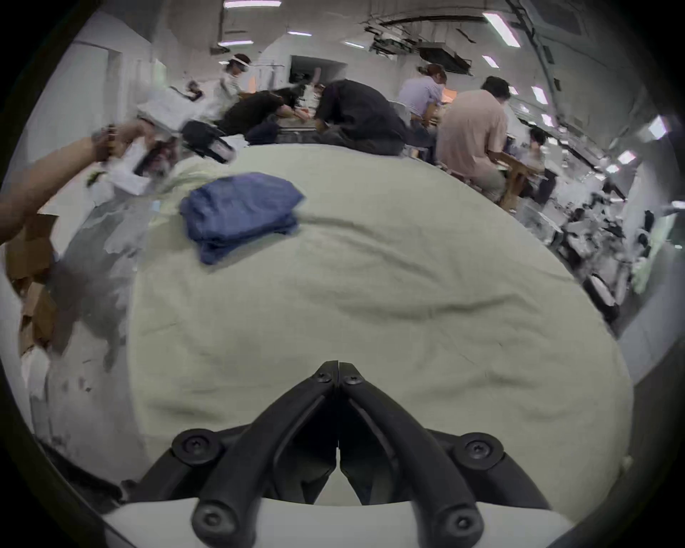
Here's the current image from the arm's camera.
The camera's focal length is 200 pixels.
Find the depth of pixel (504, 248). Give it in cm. Roughly 41.6 cm.
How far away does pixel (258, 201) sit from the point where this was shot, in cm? Roughly 29.0 cm.
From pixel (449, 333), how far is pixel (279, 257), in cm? Roughly 24.2 cm.
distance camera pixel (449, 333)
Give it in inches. Roughly 8.7 in.
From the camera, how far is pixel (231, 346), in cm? Roughly 17.5 cm.
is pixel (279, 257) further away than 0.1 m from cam Yes.
